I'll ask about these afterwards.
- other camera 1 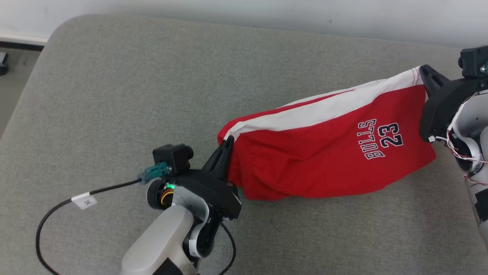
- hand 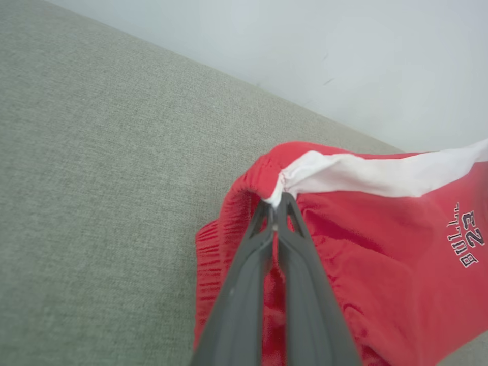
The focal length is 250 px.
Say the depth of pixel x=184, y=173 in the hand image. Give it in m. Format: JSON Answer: {"answer_m": 0.179}
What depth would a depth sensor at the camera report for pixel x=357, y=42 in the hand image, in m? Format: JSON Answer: {"answer_m": 0.417}
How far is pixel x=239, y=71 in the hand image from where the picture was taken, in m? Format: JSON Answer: {"answer_m": 0.466}
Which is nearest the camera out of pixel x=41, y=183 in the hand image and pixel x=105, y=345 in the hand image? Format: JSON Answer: {"answer": "pixel x=105, y=345 in the hand image"}
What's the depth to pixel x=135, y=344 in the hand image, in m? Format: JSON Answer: {"answer_m": 0.112}
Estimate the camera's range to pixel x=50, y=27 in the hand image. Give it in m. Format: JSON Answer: {"answer_m": 0.234}
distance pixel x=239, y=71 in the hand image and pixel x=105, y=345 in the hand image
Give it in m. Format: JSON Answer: {"answer_m": 0.456}
